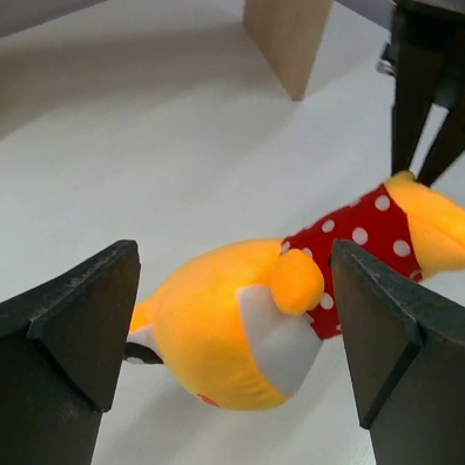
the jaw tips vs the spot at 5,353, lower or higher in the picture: Higher.
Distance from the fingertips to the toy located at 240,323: 8.2 centimetres.
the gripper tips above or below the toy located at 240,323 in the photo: Above.
